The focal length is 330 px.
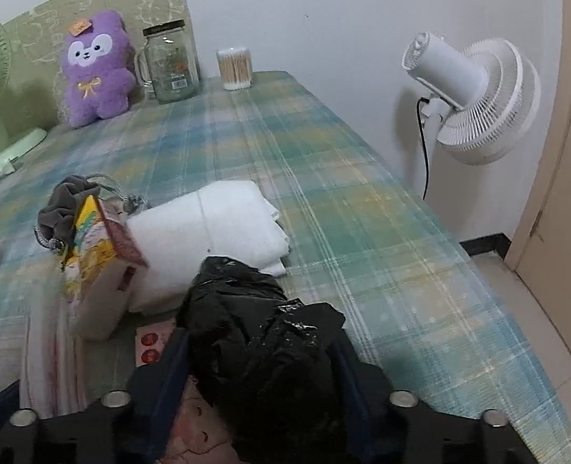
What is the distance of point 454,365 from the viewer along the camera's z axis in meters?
0.124

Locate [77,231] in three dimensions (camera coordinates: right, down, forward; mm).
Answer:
(-121, -2, 162)

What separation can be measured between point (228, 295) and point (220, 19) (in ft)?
1.983

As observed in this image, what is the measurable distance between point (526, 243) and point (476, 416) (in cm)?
121.6

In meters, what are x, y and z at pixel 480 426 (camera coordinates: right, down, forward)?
(0.052, 0.048, 0.062)

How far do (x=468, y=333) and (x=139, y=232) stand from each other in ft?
0.603

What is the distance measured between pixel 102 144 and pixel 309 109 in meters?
0.280

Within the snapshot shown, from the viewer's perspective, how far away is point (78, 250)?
151mm

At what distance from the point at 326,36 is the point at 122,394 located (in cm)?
69.4

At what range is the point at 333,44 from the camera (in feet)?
1.954

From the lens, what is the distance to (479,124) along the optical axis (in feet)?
1.617

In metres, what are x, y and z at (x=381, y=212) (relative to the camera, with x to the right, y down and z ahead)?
(0.065, -0.014, 0.212)

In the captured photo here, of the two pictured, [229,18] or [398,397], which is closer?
[398,397]

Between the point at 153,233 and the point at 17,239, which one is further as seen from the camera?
the point at 17,239

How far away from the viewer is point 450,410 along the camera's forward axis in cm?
10.8

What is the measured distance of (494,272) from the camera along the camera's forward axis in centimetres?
109.0

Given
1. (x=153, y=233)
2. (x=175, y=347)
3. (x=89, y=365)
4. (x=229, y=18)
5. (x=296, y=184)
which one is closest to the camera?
(x=175, y=347)

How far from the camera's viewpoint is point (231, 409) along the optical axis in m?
0.093

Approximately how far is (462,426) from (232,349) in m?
0.074

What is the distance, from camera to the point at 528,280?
0.998 metres

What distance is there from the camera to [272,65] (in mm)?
604

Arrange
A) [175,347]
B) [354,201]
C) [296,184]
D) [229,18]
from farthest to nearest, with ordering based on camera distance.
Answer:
[229,18]
[296,184]
[354,201]
[175,347]

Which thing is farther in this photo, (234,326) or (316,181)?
(316,181)
